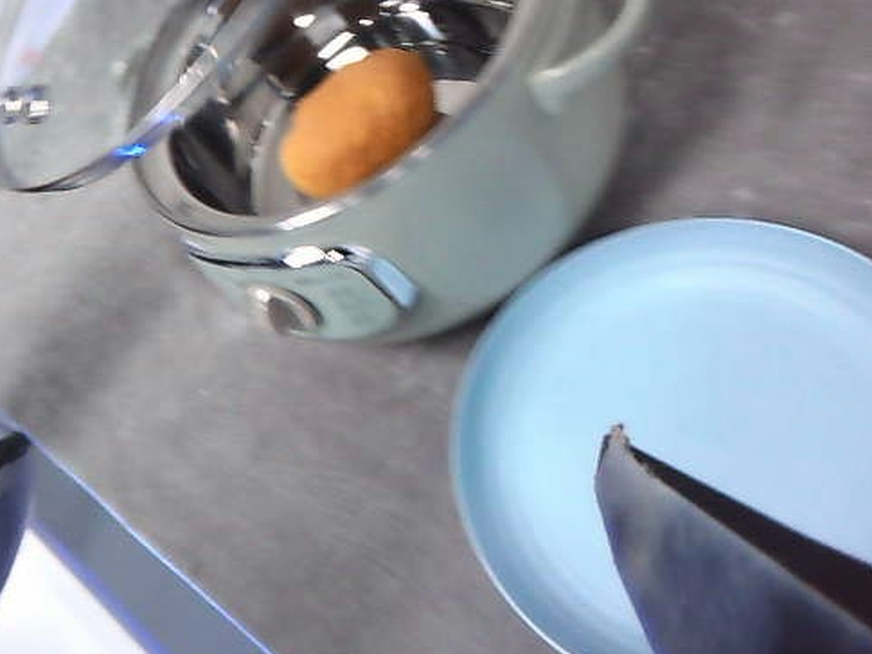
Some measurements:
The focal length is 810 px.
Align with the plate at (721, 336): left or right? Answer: right
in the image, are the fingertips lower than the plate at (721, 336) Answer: yes
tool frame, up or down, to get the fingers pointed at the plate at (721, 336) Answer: down
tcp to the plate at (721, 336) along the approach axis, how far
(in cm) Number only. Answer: 21.2
